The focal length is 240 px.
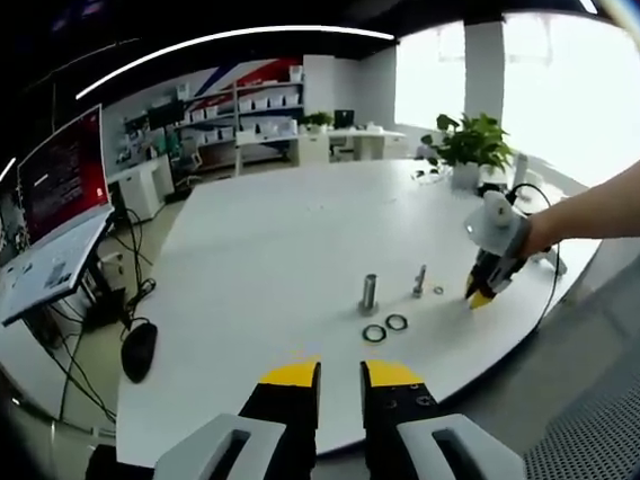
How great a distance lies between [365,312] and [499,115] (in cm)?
287.2

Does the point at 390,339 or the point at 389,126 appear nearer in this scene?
the point at 390,339

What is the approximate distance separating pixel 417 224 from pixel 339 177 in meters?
0.490

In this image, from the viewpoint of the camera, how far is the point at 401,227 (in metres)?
0.591

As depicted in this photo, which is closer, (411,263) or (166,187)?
(411,263)

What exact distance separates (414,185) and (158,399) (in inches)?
40.29

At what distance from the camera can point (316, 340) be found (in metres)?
0.315

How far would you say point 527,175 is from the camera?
3.352 ft

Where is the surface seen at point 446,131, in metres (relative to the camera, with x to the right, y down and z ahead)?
(0.573, -0.515, 0.907)

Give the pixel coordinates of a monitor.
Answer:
(64, 184)

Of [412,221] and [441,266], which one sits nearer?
[441,266]

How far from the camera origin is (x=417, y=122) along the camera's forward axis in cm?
335.3

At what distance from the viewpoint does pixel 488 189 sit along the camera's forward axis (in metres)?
0.800

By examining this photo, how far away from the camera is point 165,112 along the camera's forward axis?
9.485ft

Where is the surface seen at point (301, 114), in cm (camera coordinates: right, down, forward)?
(-46.6, -290.1, 494.9)

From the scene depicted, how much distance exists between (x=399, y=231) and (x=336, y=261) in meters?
0.204

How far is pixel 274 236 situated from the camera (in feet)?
1.906

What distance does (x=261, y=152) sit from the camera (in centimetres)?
522.8

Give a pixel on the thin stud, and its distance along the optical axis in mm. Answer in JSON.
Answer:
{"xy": [419, 280], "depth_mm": 370}

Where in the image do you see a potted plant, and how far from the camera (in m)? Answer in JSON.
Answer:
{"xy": [473, 150], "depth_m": 0.772}
